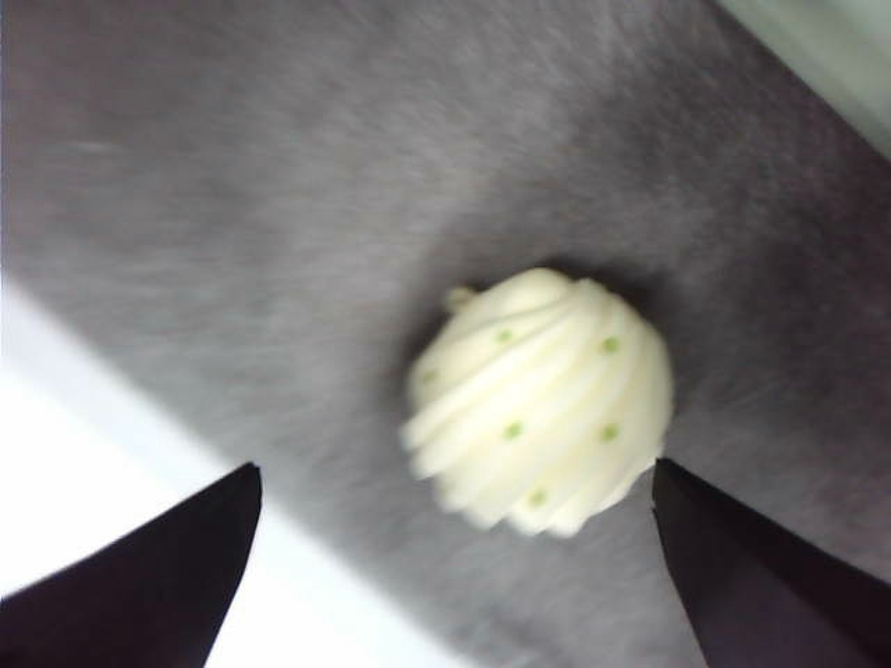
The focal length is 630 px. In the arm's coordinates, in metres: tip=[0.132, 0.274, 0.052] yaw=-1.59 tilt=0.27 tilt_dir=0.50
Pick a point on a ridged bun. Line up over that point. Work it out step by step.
Ridged bun: pixel (542, 401)
Spot straight below the gripper: (463, 478)
Offset right in the picture: about 0.016 m
Offset up in the picture: about 0.017 m
Picture right, in the arm's axes = (cos(yaw), sin(yaw)) = (cos(-1.59), sin(-1.59)) = (-0.019, -1.000)
Picture up, in the arm's axes = (-sin(yaw), cos(yaw)) = (1.000, -0.019)
Move = offset right * picture right + offset up * picture up = 0.016 * (-0.019, -1.000) + 0.017 * (1.000, -0.019) = (0.017, -0.016) m
Goal = tip + move = (0.132, 0.274) + (0.017, -0.016) = (0.149, 0.258) m
Distance to move = sqrt(0.017^2 + (-0.016)^2) = 0.023 m
Lined up before moving (within 0.02 m)? 0.023 >= 0.02, so no
